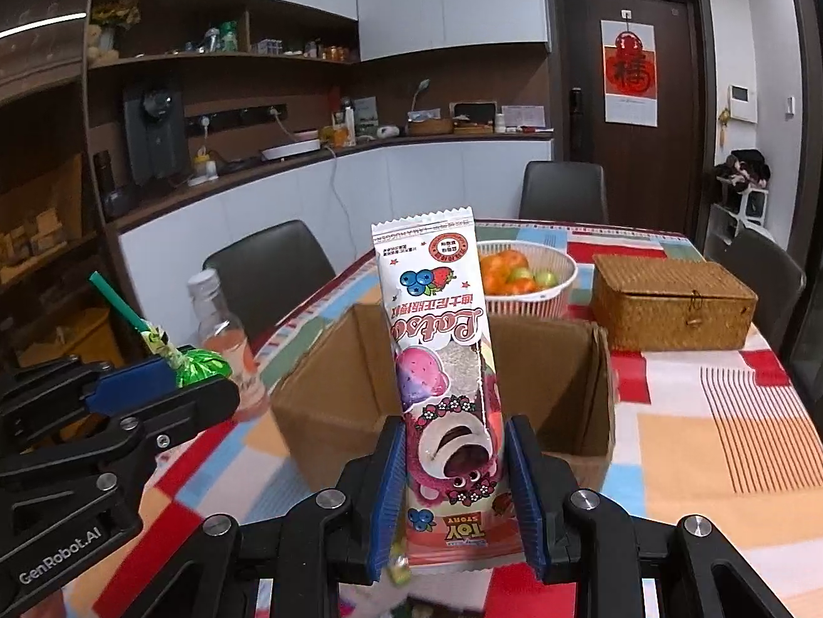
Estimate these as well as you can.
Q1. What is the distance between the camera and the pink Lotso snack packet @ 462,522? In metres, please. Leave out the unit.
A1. 0.10

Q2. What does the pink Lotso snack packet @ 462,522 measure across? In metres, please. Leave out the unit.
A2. 0.03

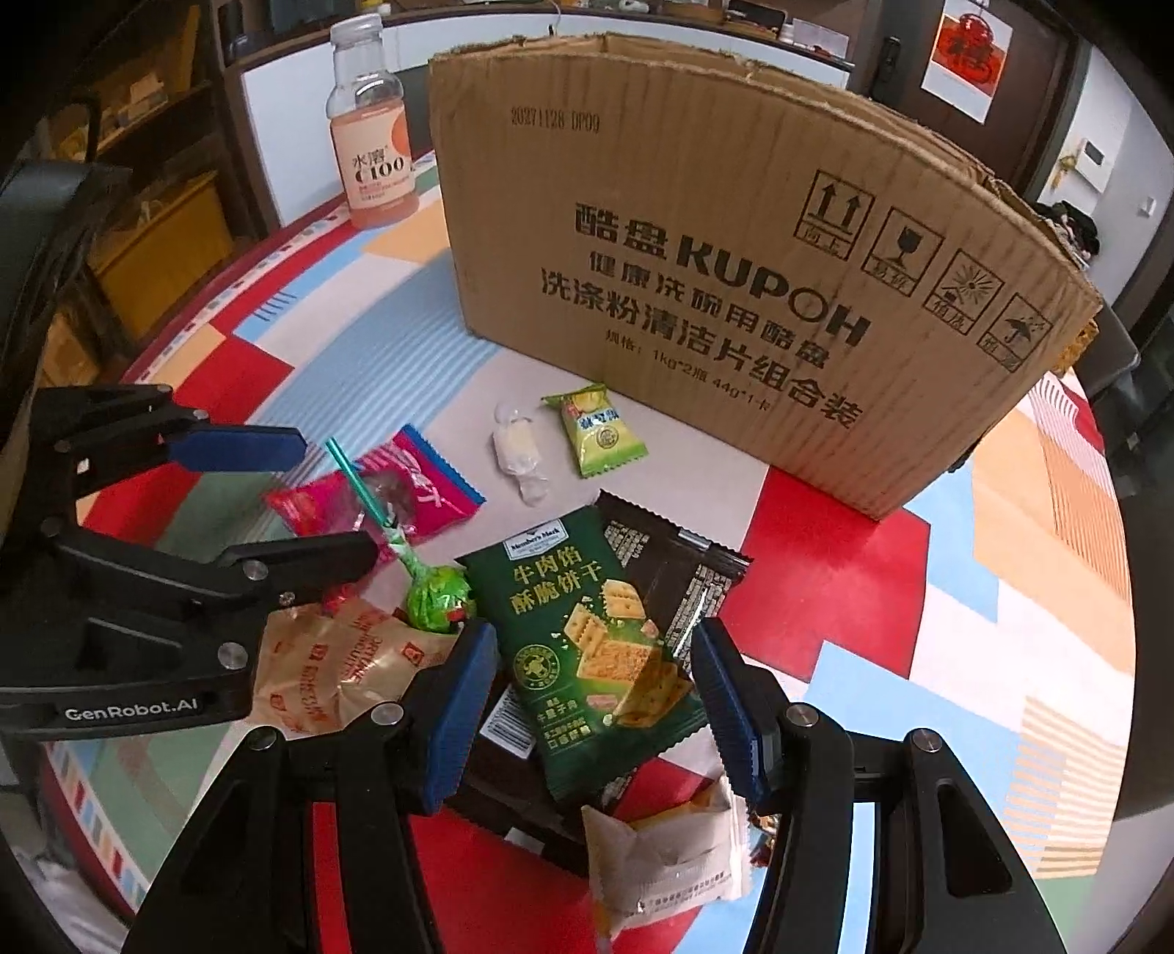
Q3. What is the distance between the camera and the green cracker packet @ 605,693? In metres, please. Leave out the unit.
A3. 0.12

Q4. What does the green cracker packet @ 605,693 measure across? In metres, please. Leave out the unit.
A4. 0.04

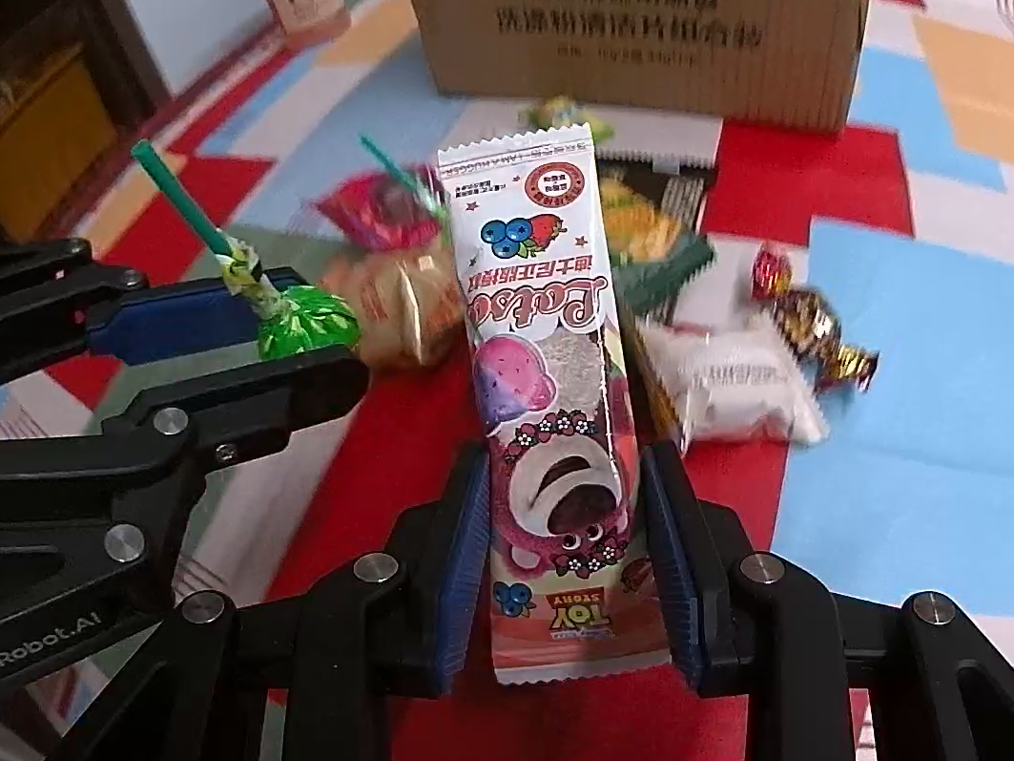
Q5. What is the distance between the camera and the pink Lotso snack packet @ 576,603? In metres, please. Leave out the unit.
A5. 0.10

